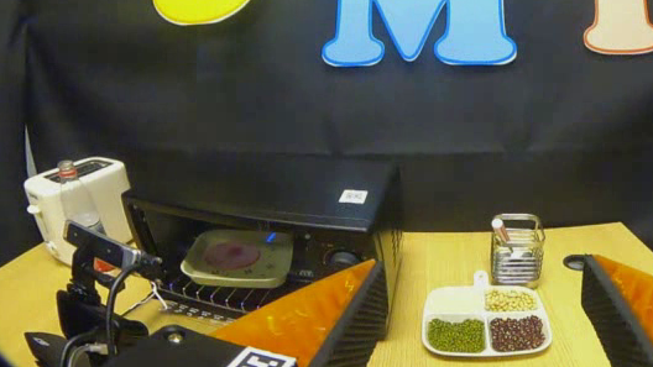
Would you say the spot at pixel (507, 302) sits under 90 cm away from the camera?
Yep.

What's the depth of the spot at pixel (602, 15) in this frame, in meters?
0.517

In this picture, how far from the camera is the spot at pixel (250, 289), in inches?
19.8

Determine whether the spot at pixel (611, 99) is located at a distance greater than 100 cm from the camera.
Nope.

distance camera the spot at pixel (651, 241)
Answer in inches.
24.4

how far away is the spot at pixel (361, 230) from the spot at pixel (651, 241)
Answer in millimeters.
657

